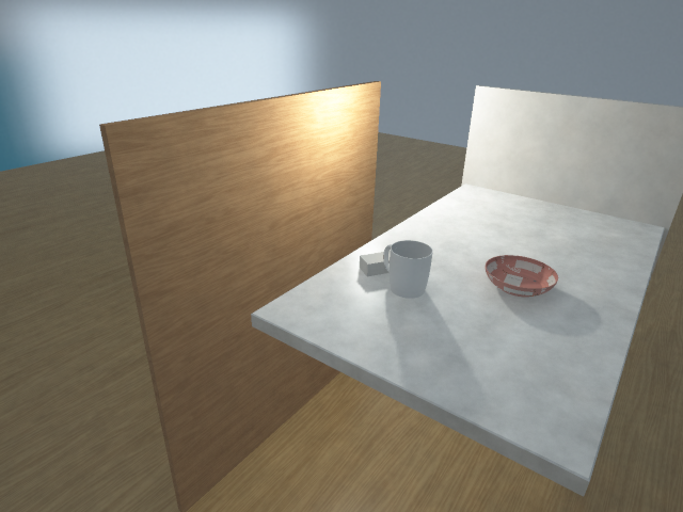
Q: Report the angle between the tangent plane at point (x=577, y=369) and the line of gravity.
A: ~90 deg
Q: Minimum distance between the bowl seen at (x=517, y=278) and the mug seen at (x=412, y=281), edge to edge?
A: ~0.117 m
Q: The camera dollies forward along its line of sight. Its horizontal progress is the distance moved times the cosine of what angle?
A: ~27 deg
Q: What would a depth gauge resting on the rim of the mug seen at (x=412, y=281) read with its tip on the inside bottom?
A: ~0.079 m
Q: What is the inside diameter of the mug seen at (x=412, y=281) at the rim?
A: ~0.075 m
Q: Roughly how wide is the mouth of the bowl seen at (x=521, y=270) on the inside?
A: ~0.132 m
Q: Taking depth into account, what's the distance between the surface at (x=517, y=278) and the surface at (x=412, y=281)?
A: ~0.241 m
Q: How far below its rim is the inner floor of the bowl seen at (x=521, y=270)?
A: ~0.030 m
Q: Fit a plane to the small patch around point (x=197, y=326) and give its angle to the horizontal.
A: ~90 deg
